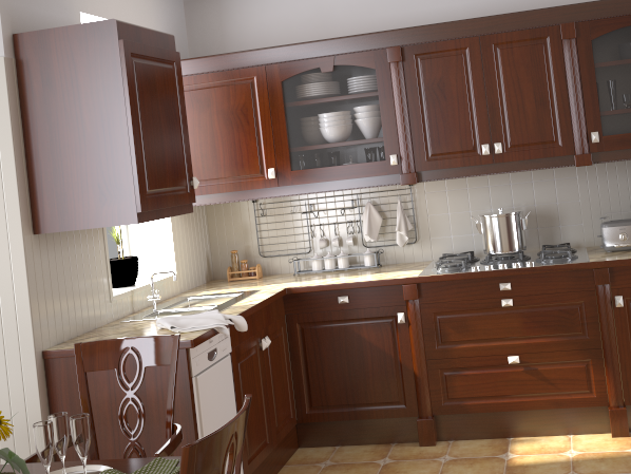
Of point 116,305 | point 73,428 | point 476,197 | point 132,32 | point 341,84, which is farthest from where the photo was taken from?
point 476,197

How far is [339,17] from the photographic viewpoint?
5.10 m

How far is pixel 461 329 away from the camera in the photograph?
14.8ft

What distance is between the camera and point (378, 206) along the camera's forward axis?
16.9 feet

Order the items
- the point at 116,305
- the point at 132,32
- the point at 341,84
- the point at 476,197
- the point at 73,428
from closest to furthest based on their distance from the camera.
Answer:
1. the point at 73,428
2. the point at 132,32
3. the point at 116,305
4. the point at 341,84
5. the point at 476,197

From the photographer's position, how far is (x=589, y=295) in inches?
171

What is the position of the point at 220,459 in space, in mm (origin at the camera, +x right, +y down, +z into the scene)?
(-175, 408, 1787)

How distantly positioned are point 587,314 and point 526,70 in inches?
46.9

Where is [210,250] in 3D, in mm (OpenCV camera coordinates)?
(-601, 74, 5423)

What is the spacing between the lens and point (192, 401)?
3.55 m

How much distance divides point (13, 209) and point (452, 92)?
2.14 meters

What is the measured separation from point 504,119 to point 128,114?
1902 mm

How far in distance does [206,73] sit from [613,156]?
6.92 feet

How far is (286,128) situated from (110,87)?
1392mm

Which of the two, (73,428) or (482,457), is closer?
(73,428)

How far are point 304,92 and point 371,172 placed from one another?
538 millimetres

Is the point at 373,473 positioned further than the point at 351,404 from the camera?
No

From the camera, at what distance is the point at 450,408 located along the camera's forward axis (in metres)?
4.58

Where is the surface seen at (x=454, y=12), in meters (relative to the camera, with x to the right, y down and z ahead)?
(0.75, -1.21, 4.94)

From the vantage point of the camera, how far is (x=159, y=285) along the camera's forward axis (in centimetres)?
473

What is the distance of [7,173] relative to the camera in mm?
3563

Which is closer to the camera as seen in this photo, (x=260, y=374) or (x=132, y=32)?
(x=132, y=32)

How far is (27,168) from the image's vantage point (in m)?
3.64
